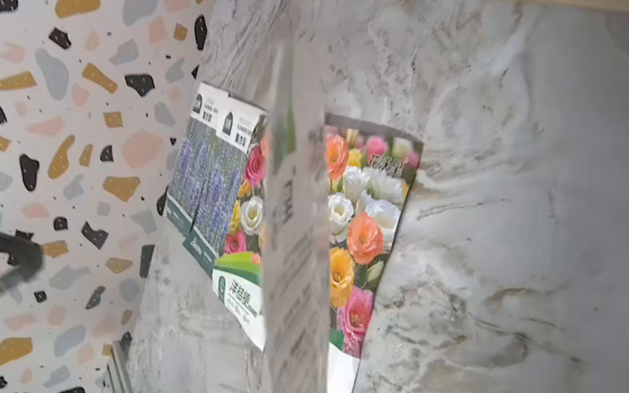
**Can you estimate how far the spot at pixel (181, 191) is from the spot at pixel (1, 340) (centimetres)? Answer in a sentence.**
The direct distance between the spot at pixel (1, 340) and the spot at pixel (181, 191) works out to 38.3 centimeters.

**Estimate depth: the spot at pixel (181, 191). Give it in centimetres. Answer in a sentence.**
From the viewpoint of this photo, the spot at pixel (181, 191) is 59.2 centimeters away.

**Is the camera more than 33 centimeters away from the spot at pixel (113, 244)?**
yes

